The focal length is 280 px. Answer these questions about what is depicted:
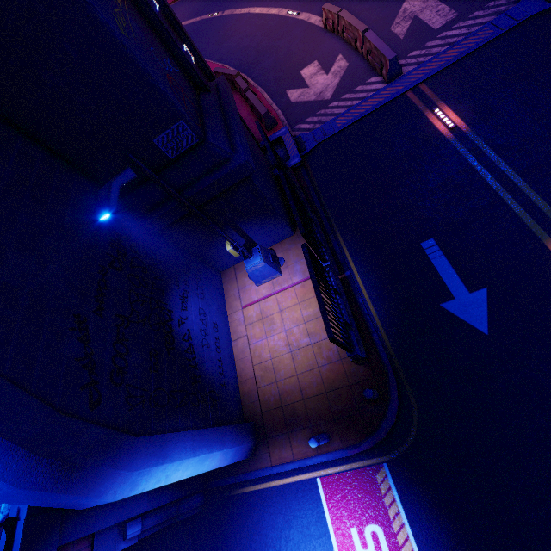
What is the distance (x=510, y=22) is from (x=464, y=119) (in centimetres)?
416

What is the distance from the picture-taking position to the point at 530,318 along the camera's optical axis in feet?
21.1

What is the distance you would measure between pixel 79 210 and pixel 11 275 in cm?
228

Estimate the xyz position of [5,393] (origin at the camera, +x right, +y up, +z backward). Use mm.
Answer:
(-3536, -1540, -3609)

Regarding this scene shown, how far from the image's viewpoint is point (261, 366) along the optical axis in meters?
8.83

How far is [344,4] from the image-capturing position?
14664mm

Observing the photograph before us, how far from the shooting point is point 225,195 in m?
7.91

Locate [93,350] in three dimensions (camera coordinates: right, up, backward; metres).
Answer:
(-3.44, -1.42, -5.21)

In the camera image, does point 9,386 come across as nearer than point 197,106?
Yes

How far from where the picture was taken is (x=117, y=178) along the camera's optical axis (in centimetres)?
472

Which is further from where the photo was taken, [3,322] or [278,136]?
[278,136]

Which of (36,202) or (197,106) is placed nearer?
(36,202)

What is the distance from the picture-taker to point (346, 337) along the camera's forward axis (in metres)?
6.90

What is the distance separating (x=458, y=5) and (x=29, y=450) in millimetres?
18419

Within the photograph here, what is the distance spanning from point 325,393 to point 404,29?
15.2 meters

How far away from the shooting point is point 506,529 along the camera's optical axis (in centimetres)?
542

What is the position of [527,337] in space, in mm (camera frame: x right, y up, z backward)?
(5806, -1419, -6352)

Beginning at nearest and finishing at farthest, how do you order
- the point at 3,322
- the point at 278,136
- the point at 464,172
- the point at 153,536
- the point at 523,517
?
the point at 3,322 < the point at 523,517 < the point at 153,536 < the point at 464,172 < the point at 278,136

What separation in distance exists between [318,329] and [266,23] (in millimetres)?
20339

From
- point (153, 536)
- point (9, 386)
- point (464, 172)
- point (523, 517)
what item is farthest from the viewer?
point (464, 172)

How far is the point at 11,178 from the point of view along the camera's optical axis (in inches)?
205

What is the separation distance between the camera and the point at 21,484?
141 inches

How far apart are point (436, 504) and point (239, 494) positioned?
16.6ft
